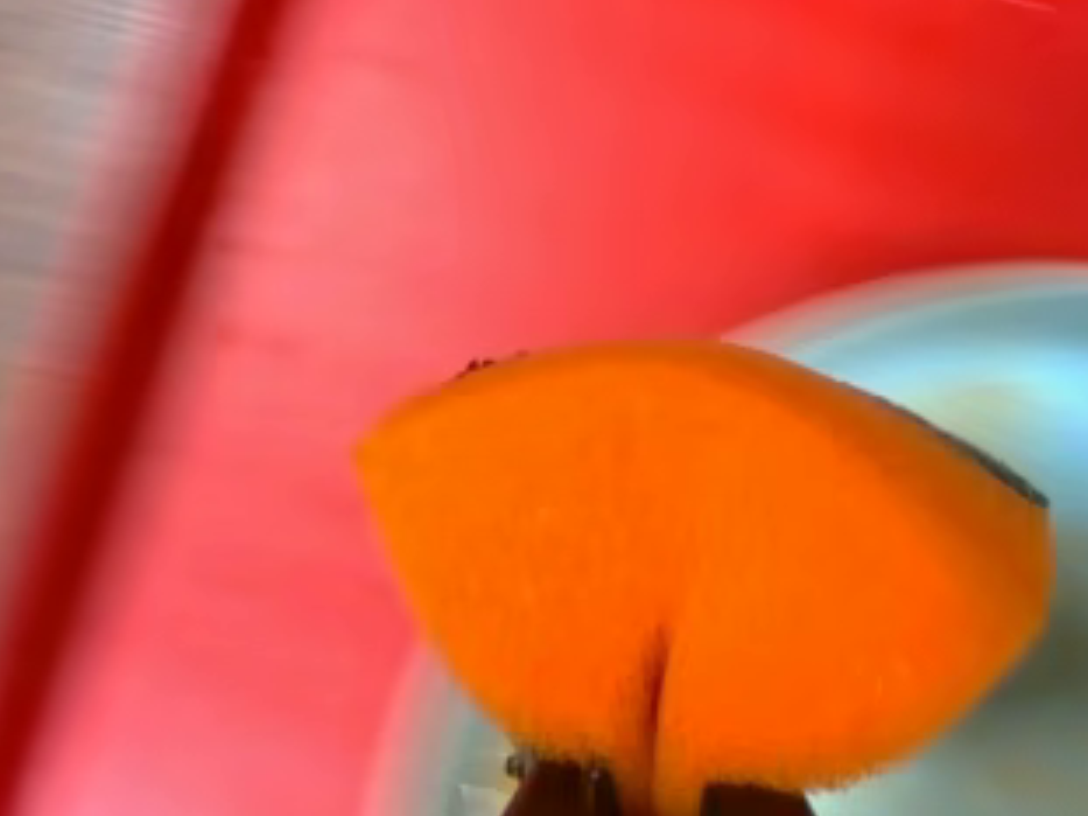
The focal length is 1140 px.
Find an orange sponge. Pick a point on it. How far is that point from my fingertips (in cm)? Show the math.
Where the fingertips would meet: pixel (655, 760), depth ~ 9.5 cm
Orange sponge: pixel (722, 569), depth ~ 8.6 cm
Forward = object depth - fingertip depth = 8.6 - 9.5 = -0.9 cm
Right of the fingertips ~ 0.5 cm
Down from the fingertips ~ -1.8 cm
Straight-line distance = sqrt(forward**2 + right**2 + down**2) = sqrt((-0.9)**2 + 0.5**2 + (-1.8)**2) = 2.1 cm
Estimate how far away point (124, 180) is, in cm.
18.8
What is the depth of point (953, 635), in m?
0.09
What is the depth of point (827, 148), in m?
0.17
